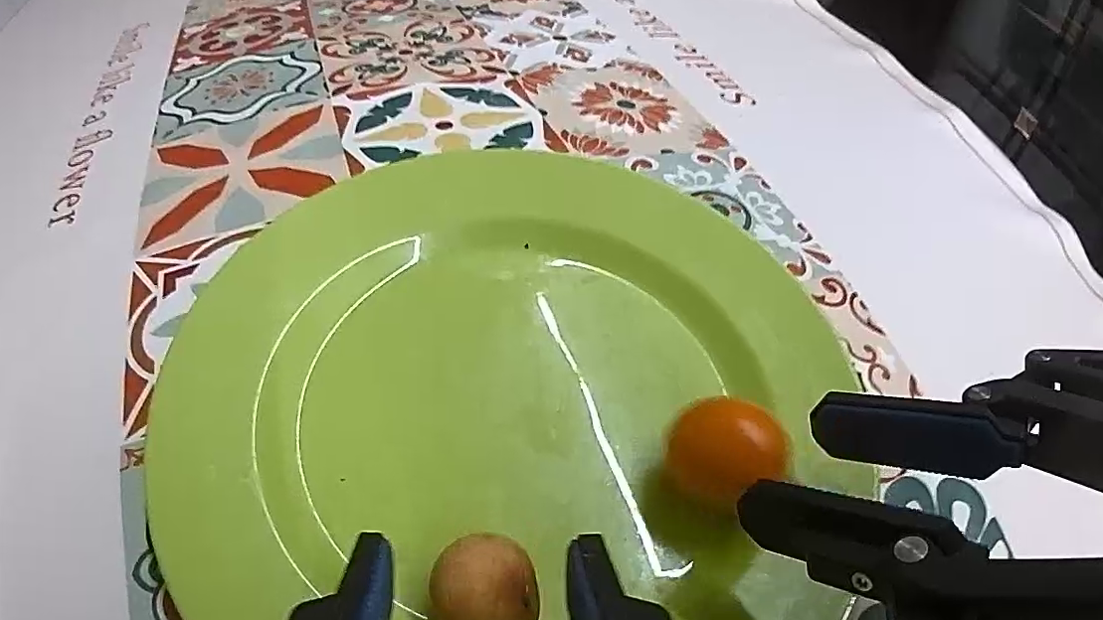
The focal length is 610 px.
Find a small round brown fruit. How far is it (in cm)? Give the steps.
Position in the image: (481, 591)
Edge pixels: (429, 597), (539, 597)
Size in the image = 539 − 429 = 110 px
True size ≈ 2.5 cm
Distance from the camera = focal length × true size / size in the image = 610 × 2.5 / 110 = 13.9 cm
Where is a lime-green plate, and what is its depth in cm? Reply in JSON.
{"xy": [437, 365], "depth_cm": 19.1}
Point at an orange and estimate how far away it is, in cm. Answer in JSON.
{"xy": [727, 449], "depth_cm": 14.8}
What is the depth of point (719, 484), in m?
0.149
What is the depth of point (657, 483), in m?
0.172
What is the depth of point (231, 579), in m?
0.140
